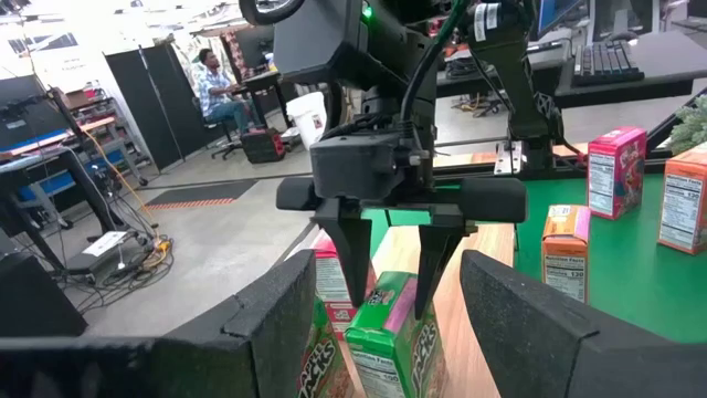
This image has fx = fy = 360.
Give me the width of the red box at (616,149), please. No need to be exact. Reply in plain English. My estimate is 9 cm.
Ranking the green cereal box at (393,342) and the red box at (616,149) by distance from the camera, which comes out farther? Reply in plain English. I'd go with the red box.
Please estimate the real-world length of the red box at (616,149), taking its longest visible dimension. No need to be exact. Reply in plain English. 14 cm, roughly.
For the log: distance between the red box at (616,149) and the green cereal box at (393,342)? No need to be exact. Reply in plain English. It comes to 46 cm.
